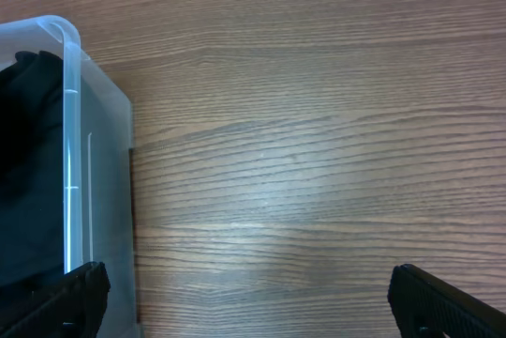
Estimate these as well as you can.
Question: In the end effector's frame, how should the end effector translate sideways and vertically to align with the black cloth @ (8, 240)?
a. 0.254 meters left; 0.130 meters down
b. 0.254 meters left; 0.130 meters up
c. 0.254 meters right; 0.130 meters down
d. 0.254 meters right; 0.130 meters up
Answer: a.

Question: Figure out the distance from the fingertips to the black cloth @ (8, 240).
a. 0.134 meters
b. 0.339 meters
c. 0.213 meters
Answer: b.

